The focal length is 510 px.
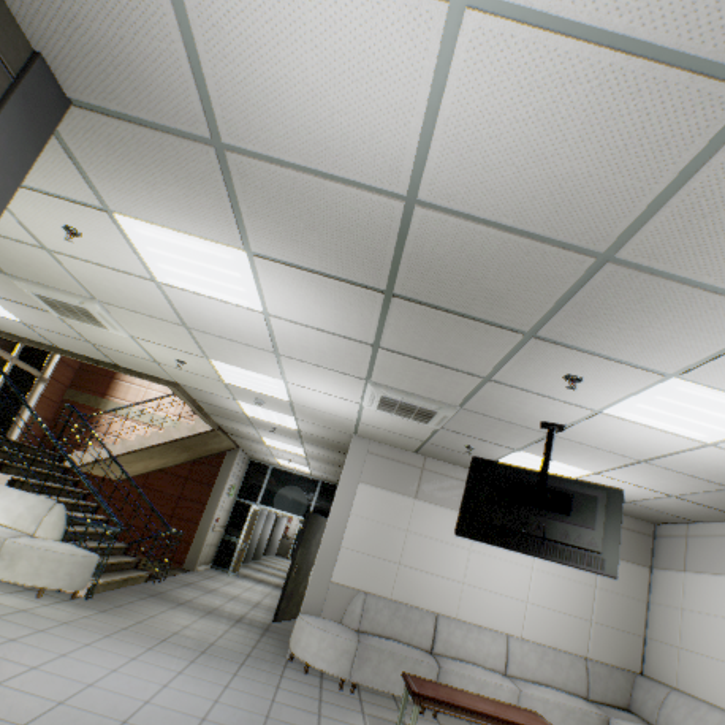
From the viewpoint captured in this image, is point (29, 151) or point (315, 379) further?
point (315, 379)

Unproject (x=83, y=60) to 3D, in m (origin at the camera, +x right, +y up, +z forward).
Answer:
(-1.24, 1.34, 2.31)

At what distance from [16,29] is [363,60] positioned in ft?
5.05

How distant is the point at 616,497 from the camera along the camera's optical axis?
4863 mm

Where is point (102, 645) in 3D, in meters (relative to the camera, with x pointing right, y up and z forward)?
(-2.74, -2.99, 5.38)

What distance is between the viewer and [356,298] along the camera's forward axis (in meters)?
3.67

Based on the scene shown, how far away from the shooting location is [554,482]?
197 inches

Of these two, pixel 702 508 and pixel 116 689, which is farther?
pixel 702 508

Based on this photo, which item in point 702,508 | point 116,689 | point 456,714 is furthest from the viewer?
point 702,508

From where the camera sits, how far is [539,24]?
160 cm

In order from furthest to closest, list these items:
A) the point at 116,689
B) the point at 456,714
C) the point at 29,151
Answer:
the point at 456,714, the point at 116,689, the point at 29,151

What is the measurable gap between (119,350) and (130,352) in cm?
23

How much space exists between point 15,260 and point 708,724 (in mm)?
8904

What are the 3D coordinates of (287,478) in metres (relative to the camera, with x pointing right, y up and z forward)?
(-2.30, -3.61, 15.66)

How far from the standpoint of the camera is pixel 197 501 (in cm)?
1341

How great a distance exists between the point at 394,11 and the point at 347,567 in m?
7.20

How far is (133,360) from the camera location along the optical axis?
763 cm

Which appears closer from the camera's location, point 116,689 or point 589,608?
point 116,689

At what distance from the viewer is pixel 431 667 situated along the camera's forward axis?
635 cm

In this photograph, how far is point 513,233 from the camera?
8.31ft

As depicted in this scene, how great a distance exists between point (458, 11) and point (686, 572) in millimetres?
7978

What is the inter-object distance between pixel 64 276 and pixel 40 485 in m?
5.07

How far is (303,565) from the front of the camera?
32.8 ft
